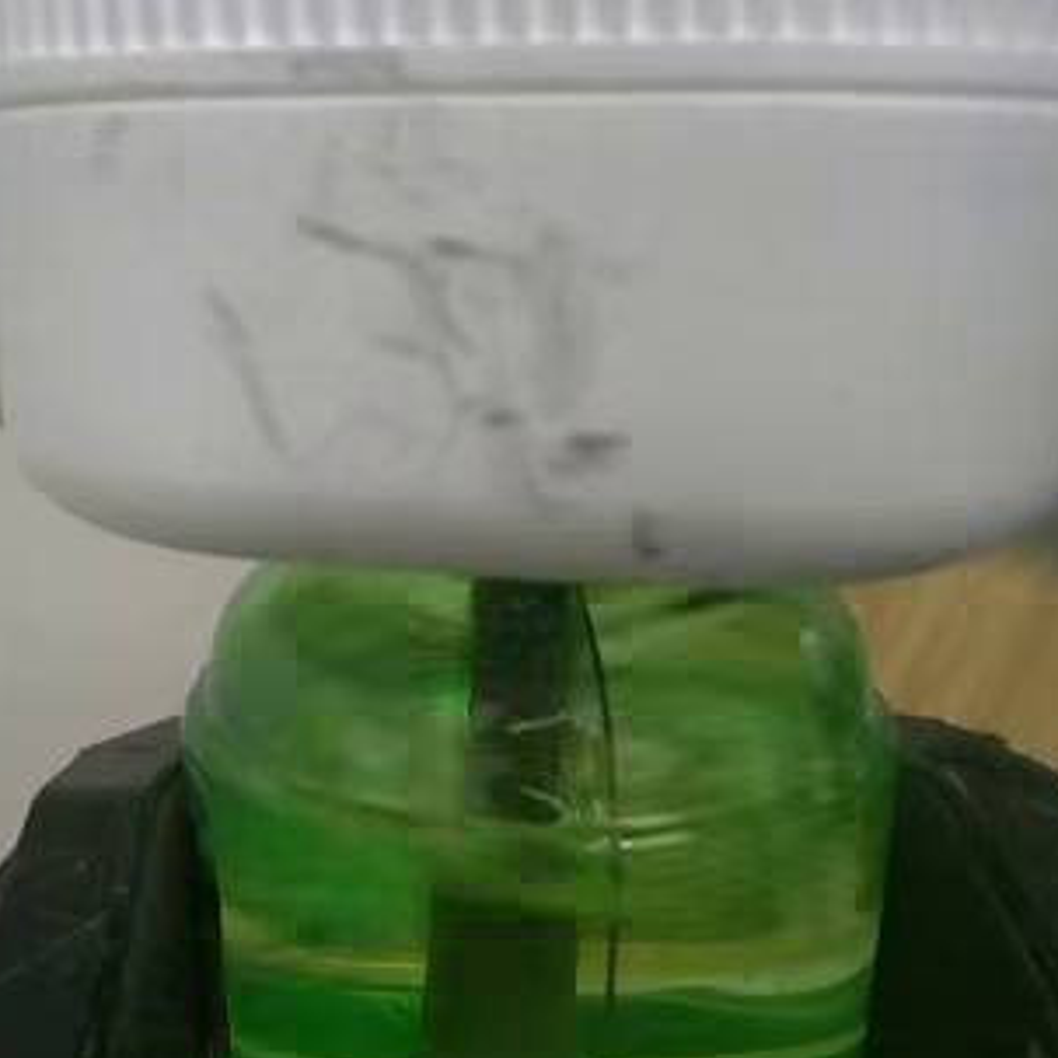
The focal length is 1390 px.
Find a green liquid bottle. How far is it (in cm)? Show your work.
Pixel: (553, 836)
Edges: (223, 893), (875, 927)
Apparent size = √((875 - 223)² + (927 - 893)²) = 653 px
Actual size ≈ 3.6 cm
Depth = focal length · actual size / apparent size = 1390 · 3.6 / 653 = 7.7 cm
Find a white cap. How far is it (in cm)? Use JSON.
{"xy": [483, 197], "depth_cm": 5.2}
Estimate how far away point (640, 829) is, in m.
0.07
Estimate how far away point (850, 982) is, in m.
0.08
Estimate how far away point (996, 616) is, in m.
0.39
